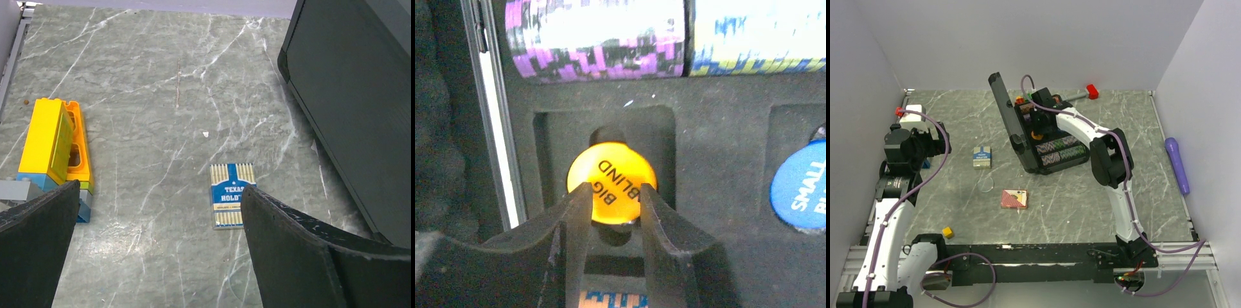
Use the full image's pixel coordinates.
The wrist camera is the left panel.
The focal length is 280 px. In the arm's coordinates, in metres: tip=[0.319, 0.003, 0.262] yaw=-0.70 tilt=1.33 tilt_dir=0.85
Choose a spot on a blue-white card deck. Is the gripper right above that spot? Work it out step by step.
Blue-white card deck: pixel (232, 204)
Where the gripper would land: (155, 247)
Error right in the picture ≈ 0.103 m
Error up in the picture ≈ 0.054 m
Picture right, in the arm's axes = (cos(yaw), sin(yaw)) = (cos(-0.70), sin(-0.70)) = (0.765, -0.644)
Picture up, in the arm's axes = (-sin(yaw), cos(yaw)) = (0.644, 0.765)
Move = error right · picture right + error up · picture up = 0.103 · (0.765, -0.644) + 0.054 · (0.644, 0.765) = (0.114, -0.025) m
Goal = tip + move = (0.319, 0.003) + (0.114, -0.025) = (0.433, -0.022) m
Distance to move = √(0.114² + (-0.025)²) = 0.117 m
Lined up (within 0.02 m)? 0.117 ≥ 0.02, so no
